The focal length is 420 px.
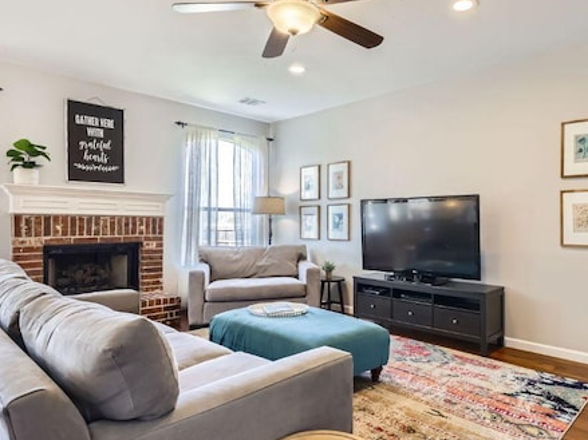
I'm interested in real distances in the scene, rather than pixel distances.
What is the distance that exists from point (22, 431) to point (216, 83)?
4.02 m

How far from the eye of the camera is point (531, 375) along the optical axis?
292 centimetres

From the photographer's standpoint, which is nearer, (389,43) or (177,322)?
(389,43)

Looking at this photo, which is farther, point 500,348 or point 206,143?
point 206,143

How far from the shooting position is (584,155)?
10.4ft

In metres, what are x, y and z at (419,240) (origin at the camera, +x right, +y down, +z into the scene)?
(1.22, 0.19, 3.97)

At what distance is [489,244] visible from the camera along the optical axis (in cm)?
375

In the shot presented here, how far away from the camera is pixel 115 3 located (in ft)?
9.58

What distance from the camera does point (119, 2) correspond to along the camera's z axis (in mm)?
2899

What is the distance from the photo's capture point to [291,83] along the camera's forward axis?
4.41 metres

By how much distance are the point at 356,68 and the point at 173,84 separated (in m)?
1.97

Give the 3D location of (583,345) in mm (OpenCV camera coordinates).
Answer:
(2318, 1009, 3171)

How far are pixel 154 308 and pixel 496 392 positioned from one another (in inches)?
135

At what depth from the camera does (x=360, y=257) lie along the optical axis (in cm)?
492

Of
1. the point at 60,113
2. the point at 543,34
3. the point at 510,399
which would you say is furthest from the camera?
the point at 60,113

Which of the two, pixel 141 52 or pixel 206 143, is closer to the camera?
pixel 141 52

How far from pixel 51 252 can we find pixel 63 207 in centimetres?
45

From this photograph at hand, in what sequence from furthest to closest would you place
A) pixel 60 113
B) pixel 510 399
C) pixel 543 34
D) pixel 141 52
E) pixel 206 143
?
pixel 206 143, pixel 60 113, pixel 141 52, pixel 543 34, pixel 510 399

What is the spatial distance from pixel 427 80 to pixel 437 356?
105 inches

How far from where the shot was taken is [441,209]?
381 centimetres

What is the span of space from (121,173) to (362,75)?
2.80 meters

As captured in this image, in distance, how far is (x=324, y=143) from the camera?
5.38 meters

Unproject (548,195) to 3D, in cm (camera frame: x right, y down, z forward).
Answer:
(214, -20, 337)
